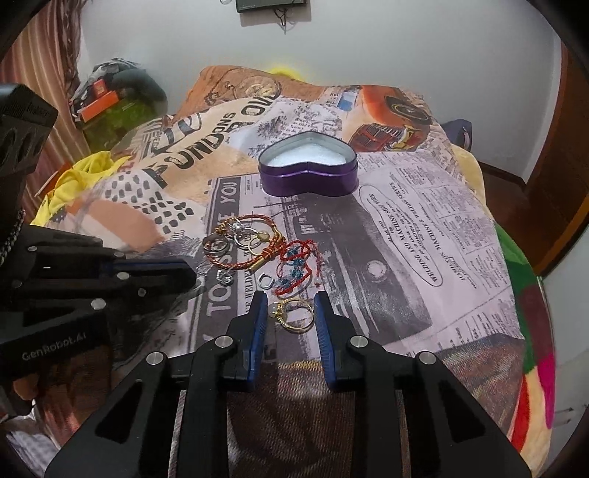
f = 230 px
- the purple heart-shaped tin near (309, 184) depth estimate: 8.5 inches
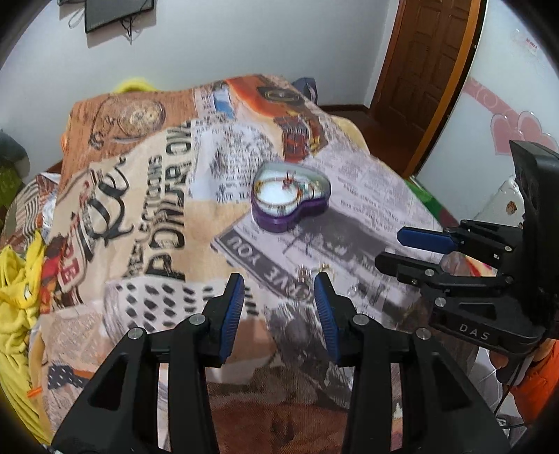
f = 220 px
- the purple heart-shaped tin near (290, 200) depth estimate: 9.8 inches
